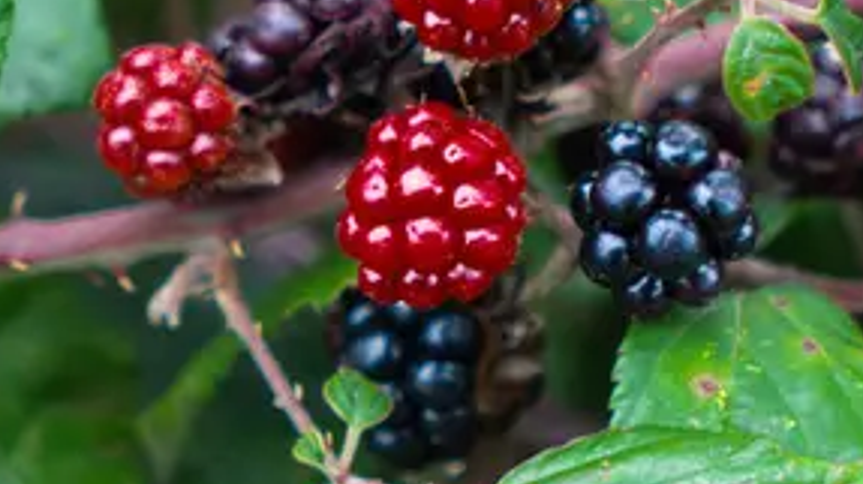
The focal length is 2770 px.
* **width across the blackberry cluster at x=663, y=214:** 1.6 centimetres
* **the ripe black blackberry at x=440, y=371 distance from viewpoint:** 25.7 centimetres
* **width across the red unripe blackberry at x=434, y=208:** 1.5 centimetres
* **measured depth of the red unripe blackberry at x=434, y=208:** 23.4 centimetres
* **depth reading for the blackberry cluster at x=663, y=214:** 24.2 centimetres
